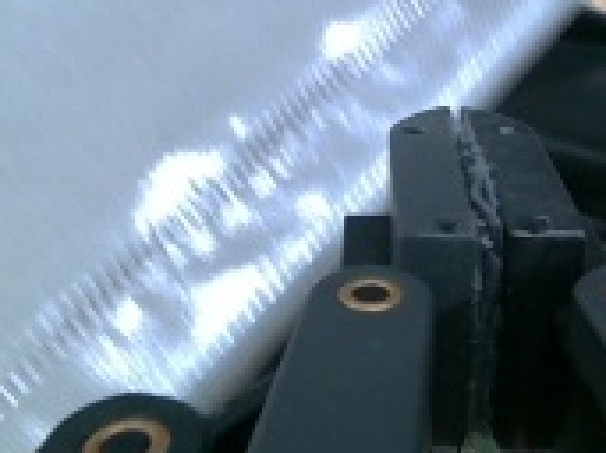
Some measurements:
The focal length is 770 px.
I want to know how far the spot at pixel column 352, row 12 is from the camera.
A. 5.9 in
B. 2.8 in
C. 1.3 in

A.

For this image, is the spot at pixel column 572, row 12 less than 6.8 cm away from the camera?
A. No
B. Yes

A.

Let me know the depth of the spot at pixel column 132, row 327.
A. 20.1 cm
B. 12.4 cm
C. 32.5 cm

B.

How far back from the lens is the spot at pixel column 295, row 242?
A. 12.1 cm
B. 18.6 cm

A.

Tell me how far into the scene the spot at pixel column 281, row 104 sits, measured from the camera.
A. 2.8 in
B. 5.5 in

B.

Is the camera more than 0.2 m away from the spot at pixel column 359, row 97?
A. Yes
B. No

B.

